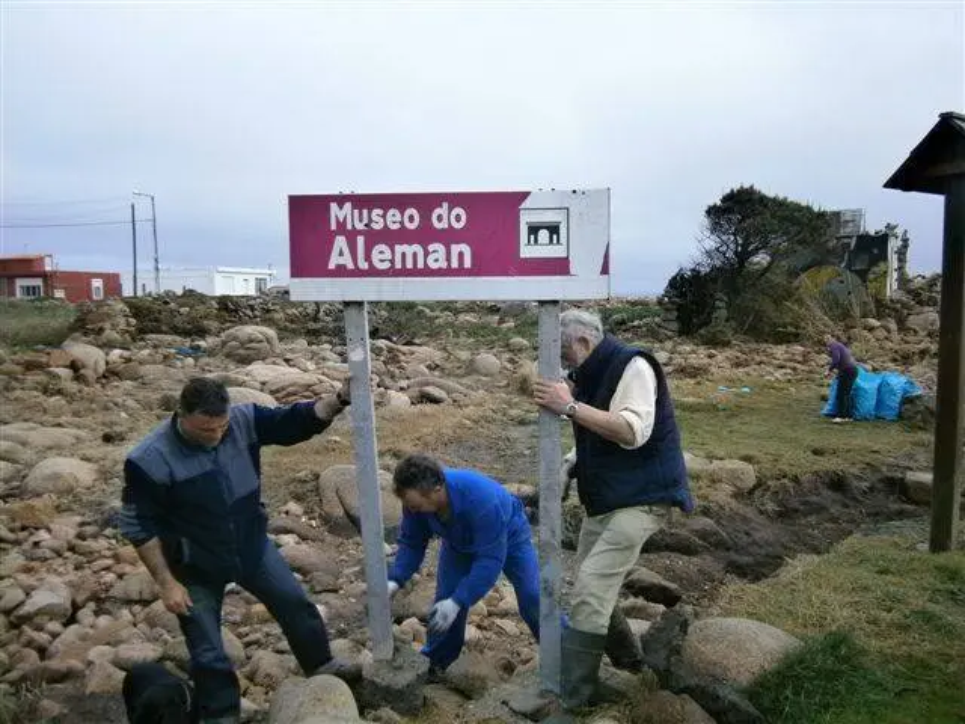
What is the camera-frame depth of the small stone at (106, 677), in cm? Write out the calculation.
Edges: (84, 678), (123, 678)
Real size across the view ~ 20.7 cm
Size in pixels = 123 - 84 = 39 px
Focal length ~ 850 px
Distance from the camera = focal length * real size / size in pixels = 850 * 20.7 / 39 = 451.2 cm
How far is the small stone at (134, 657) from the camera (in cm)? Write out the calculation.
Edges: (112, 663), (161, 648)
Real size across the view ~ 29.3 cm
Size in pixels = sqrt((161 - 112)**2 + (663 - 648)**2) = 51 px
Distance from the camera = focal length * real size / size in pixels = 850 * 29.3 / 51 = 488.3 cm
